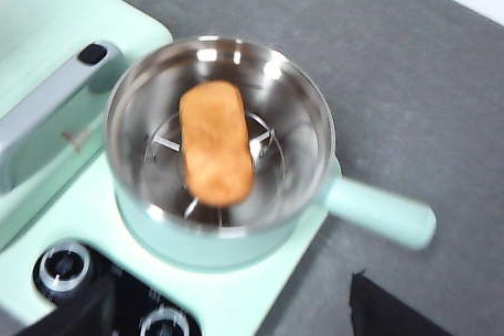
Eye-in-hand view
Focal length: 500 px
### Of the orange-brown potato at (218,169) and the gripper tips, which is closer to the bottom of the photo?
the gripper tips

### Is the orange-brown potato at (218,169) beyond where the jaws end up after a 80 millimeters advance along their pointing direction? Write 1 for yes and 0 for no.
1

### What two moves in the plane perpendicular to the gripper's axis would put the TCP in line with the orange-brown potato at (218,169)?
9 millimeters left, then 44 millimeters down

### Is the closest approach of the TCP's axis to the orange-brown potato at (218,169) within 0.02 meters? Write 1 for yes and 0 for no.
0

